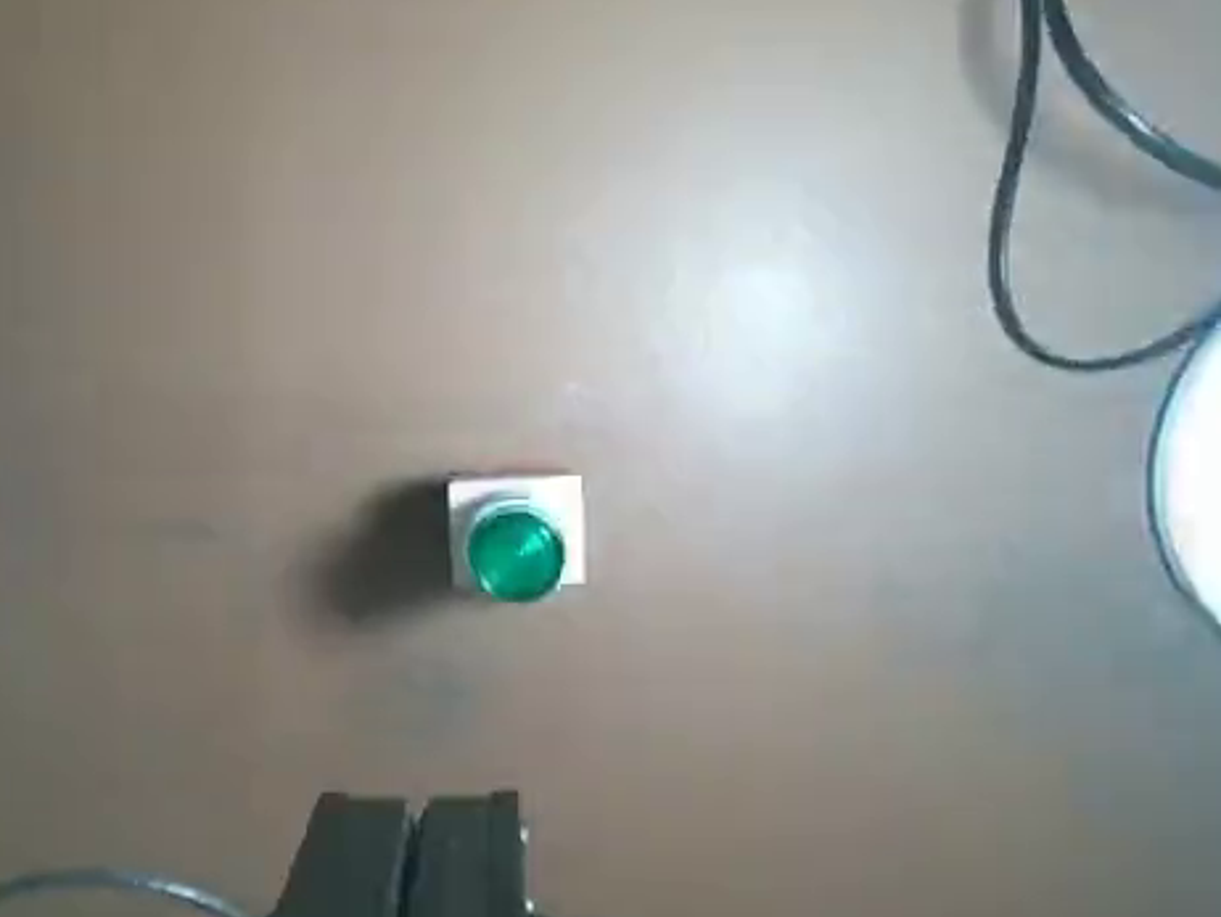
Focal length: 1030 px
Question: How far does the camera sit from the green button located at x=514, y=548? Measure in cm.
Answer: The depth is 25.0 cm.

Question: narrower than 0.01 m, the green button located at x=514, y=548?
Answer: No

